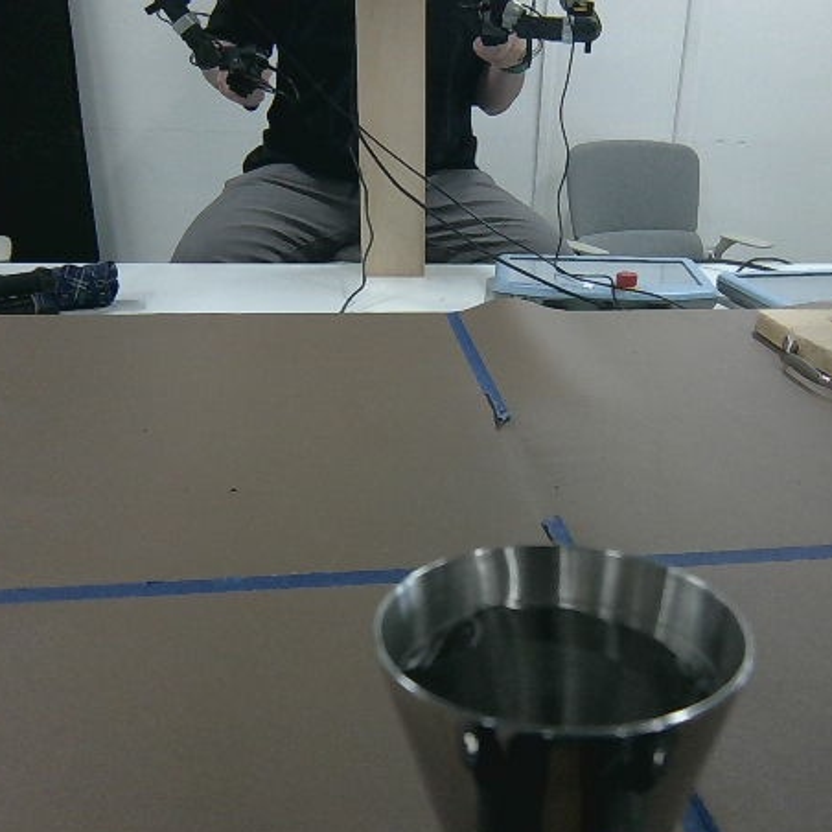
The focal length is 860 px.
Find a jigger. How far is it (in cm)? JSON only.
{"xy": [520, 731], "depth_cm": 14.8}
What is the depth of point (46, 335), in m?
0.624
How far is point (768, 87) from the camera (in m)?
2.562
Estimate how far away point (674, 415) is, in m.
0.517
